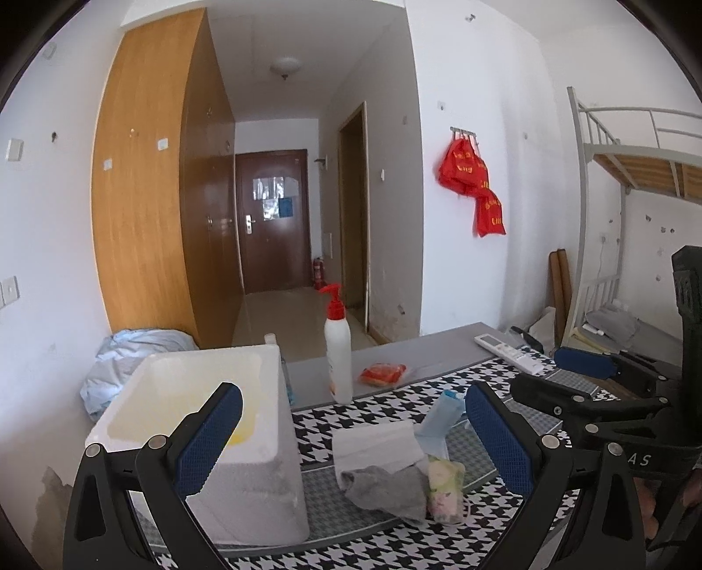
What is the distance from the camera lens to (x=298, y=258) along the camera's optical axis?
3827mm

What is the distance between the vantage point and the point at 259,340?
2.33m

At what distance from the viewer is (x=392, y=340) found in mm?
1979

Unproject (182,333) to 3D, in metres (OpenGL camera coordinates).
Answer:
(-0.893, -0.148, -1.212)

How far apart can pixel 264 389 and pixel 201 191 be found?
180.5cm

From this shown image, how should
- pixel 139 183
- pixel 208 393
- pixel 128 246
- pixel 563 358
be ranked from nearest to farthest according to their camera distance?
pixel 563 358 < pixel 208 393 < pixel 139 183 < pixel 128 246

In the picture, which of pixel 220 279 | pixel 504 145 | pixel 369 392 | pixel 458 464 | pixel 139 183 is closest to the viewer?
pixel 458 464

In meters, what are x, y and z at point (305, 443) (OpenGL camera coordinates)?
(-0.069, -0.201, -0.352)

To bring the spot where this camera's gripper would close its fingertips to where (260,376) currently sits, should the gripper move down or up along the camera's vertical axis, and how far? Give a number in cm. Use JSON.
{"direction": "down", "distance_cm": 3.3}

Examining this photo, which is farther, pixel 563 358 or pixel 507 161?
pixel 507 161

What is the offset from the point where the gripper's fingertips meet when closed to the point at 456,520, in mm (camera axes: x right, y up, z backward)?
(111, -195, -73)

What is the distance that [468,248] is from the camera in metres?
1.53

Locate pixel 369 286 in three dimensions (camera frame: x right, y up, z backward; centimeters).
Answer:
(13.8, 15.8, -229.4)

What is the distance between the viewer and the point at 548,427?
31.8 cm

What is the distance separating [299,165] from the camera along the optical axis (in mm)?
3414

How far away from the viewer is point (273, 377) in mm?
240

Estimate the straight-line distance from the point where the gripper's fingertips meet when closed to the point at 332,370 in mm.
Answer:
297

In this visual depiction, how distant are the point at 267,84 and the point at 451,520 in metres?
3.26

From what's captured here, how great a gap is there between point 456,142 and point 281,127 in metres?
2.97

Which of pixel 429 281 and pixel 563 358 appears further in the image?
pixel 429 281

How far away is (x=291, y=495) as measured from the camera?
173 millimetres

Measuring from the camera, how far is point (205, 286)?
1.59m

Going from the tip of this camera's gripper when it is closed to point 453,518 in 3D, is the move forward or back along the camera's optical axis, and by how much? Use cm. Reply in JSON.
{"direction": "forward", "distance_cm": 7.1}

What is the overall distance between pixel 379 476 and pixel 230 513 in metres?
0.17

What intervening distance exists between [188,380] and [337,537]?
0.25m

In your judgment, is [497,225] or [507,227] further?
[507,227]

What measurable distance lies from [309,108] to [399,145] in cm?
231.1
